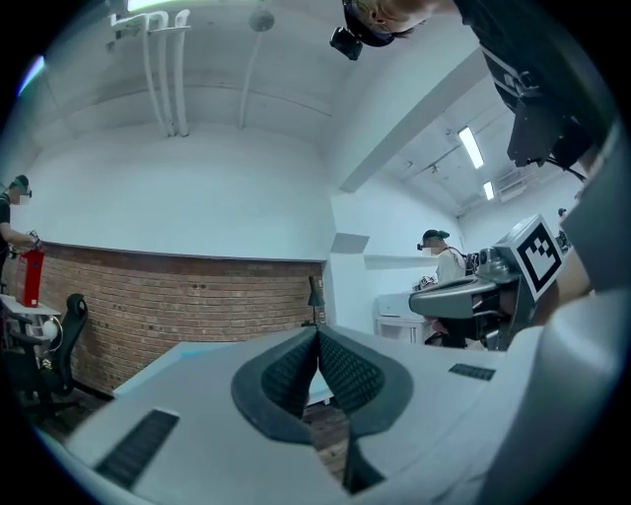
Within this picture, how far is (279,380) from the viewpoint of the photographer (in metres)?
0.06

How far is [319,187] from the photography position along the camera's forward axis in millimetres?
1603

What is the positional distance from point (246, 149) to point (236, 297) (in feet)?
4.96

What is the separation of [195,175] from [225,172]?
0.913 feet

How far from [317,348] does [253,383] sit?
60 mm

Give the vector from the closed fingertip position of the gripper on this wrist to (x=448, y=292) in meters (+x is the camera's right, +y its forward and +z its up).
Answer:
(0.131, 0.013, 0.010)

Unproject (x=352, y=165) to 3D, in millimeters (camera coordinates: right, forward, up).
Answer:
(348, 1283, 823)

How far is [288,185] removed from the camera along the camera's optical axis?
143.0 centimetres

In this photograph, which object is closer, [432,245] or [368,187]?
[432,245]

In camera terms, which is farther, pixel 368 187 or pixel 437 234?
pixel 368 187

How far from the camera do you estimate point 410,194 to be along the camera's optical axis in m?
2.68

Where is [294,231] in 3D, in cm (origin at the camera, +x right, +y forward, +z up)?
(-19.3, 131.3, 18.0)

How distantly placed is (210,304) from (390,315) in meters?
1.72

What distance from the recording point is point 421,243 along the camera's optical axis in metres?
1.50

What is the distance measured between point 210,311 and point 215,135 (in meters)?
1.82

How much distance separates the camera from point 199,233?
3.166 feet

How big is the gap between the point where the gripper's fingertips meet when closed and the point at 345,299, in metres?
1.25

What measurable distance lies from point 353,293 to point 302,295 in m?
0.47

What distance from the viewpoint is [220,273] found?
1071mm

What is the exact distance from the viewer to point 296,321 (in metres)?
1.23

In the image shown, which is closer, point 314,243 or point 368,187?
point 314,243

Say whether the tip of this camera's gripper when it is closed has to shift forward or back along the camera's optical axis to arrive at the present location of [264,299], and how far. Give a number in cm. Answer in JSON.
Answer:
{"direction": "forward", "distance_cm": 105.7}

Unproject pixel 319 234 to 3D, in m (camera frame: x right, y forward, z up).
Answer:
(0.039, 1.423, 0.166)

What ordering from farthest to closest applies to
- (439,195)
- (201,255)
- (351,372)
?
(439,195)
(201,255)
(351,372)

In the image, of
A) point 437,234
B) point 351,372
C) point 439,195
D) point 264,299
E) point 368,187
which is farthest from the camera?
point 439,195

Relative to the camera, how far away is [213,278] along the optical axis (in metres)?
1.04

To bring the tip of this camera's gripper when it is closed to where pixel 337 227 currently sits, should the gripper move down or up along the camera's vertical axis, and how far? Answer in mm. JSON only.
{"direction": "up", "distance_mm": 261}
